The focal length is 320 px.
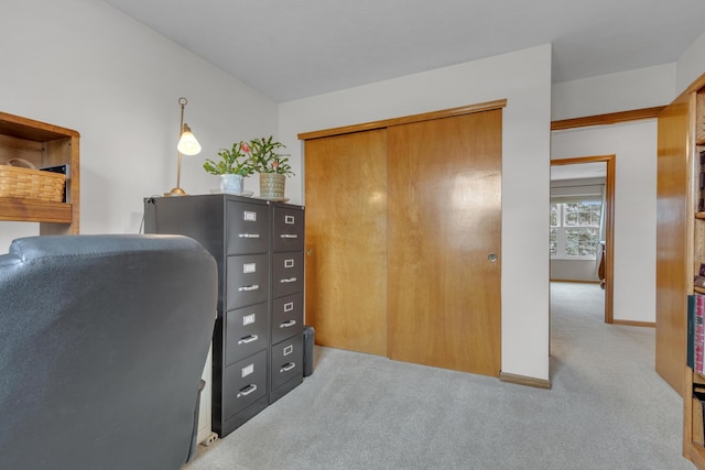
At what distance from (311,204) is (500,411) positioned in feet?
7.57

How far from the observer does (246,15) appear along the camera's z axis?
2.04 m

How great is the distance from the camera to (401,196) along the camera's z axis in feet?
9.28

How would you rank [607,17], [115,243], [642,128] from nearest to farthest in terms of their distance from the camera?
[115,243] → [607,17] → [642,128]

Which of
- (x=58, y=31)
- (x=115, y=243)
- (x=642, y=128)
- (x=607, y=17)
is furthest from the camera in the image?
(x=642, y=128)

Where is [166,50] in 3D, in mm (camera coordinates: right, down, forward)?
(-1298, -1294, 2266)

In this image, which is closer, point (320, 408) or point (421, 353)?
point (320, 408)

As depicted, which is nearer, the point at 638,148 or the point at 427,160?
the point at 427,160

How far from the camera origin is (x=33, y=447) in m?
0.47

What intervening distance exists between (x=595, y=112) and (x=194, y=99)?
11.6ft

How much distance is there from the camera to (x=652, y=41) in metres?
2.39

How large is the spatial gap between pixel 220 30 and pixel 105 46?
27.1 inches

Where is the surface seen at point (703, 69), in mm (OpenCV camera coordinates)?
(2493, -1174, 2303)

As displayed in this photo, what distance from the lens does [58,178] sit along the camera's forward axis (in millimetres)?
1420

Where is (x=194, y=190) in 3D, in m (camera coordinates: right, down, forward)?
(-1.22, -0.34, 2.49)

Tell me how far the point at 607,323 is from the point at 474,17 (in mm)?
3810

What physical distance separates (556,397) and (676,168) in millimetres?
1818

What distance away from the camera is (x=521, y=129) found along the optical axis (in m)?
2.39

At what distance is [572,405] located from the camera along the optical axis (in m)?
2.06

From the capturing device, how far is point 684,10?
6.67ft

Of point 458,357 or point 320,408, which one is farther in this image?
point 458,357

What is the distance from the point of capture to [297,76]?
9.34 feet

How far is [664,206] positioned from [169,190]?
3.69m
